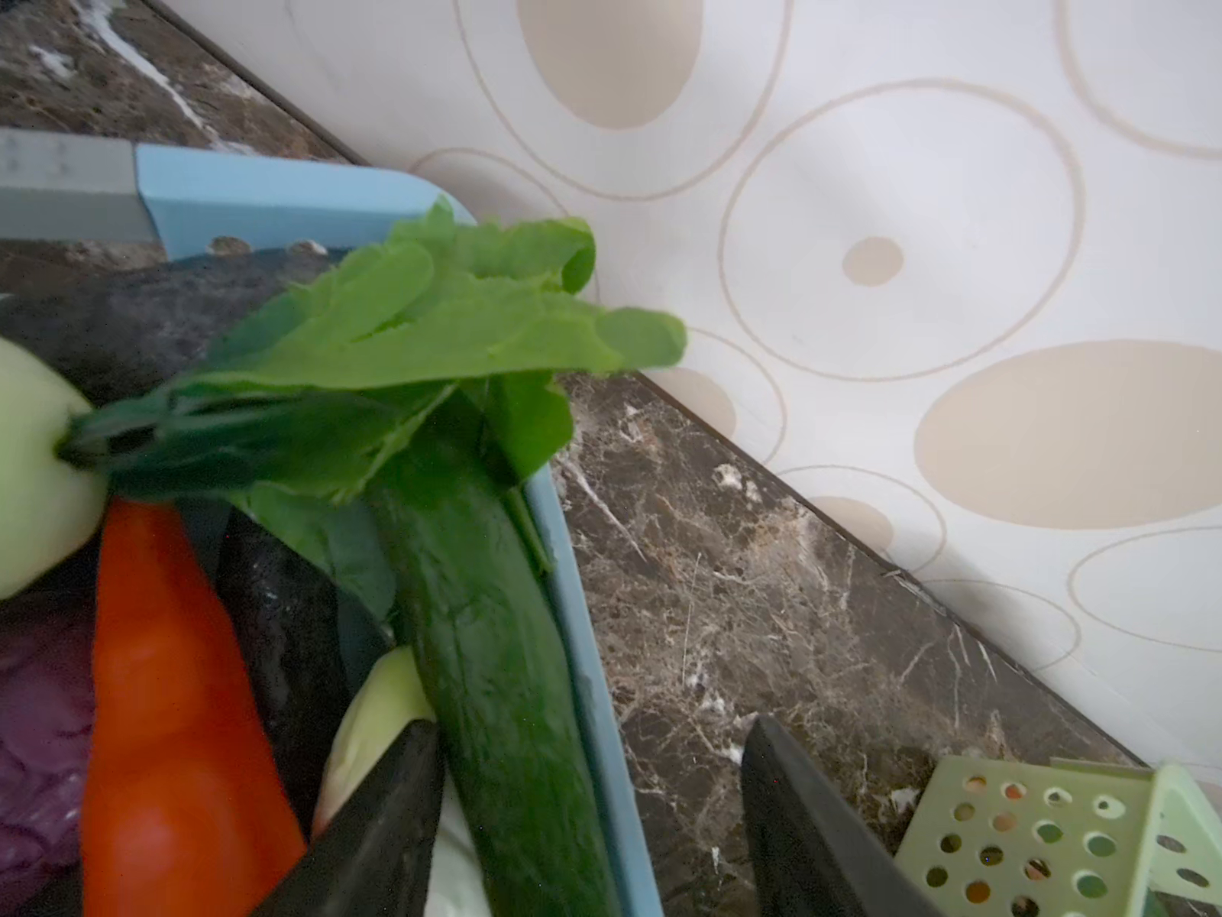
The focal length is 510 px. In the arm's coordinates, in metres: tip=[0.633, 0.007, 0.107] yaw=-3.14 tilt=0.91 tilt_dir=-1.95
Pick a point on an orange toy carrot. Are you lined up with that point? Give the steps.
Orange toy carrot: pixel (191, 832)
Going straight down, the gripper lands at: (468, 714)
Offset right in the picture ≈ -0.061 m
Offset up in the picture ≈ -0.008 m
Picture right, in the arm's axes = (cos(yaw), sin(yaw)) = (cos(-3.14), sin(-3.14)) = (-1.000, -0.002)
Picture up, in the arm's axes = (-sin(yaw), cos(yaw)) = (0.002, -1.000)
Move = offset right × picture right + offset up × picture up = -0.061 × (-1.000, -0.002) + (-0.008) × (0.002, -1.000) = (0.061, 0.008) m
Goal = tip + move = (0.633, 0.007) + (0.061, 0.008) = (0.694, 0.015) m
Length of the move = √(0.061² + 0.008²) = 0.062 m
Lined up (within 0.02 m)? 0.062 ≥ 0.02, so no
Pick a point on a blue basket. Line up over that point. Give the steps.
Blue basket: pixel (267, 202)
Going straight down, the gripper lands at: (468, 714)
Offset right in the picture ≈ -0.069 m
Offset up in the picture ≈ 0.097 m
Picture right, in the arm's axes = (cos(yaw), sin(yaw)) = (cos(-3.14), sin(-3.14)) = (-1.000, -0.002)
Picture up, in the arm's axes = (-sin(yaw), cos(yaw)) = (0.002, -1.000)
Move = offset right × picture right + offset up × picture up = -0.069 × (-1.000, -0.002) + 0.097 × (0.002, -1.000) = (0.069, -0.097) m
Goal = tip + move = (0.633, 0.007) + (0.069, -0.097) = (0.702, -0.090) m
Length of the move = √(0.069² + (-0.097)²) = 0.119 m
Lined up before moving (within 0.02 m)? 0.119 ≥ 0.02, so no
